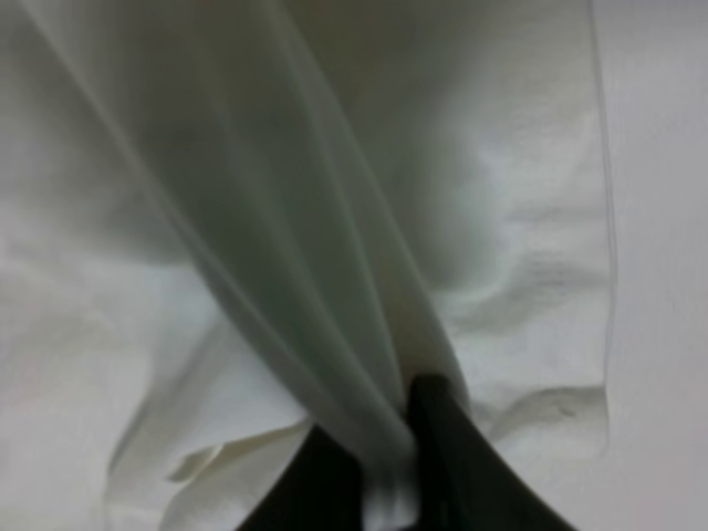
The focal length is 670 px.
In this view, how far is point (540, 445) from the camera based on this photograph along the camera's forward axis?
0.198 meters

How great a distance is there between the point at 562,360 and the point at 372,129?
3.26 inches

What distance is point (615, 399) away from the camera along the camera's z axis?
7.52 inches

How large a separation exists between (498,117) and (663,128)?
0.123ft

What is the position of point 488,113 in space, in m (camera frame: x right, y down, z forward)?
(0.029, -0.032, 0.147)

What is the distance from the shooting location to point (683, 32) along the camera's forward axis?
0.140m

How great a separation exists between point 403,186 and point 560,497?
0.395 feet

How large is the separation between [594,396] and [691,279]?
42mm

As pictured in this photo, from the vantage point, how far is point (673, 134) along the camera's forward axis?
5.97 inches

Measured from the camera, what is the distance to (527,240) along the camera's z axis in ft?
0.522

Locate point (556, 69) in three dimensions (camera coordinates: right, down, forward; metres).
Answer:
(0.043, -0.041, 0.145)

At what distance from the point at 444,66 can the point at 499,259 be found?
0.154 ft

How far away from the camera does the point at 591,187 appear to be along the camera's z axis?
157 millimetres

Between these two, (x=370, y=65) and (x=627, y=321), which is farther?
(x=627, y=321)

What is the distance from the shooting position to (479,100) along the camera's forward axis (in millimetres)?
146

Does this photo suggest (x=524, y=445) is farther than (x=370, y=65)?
Yes

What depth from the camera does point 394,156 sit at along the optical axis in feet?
0.490

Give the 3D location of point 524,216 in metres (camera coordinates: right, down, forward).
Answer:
(0.040, -0.011, 0.157)

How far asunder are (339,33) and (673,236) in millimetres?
94

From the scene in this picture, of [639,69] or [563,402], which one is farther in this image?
[563,402]

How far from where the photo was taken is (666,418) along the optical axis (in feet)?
0.640
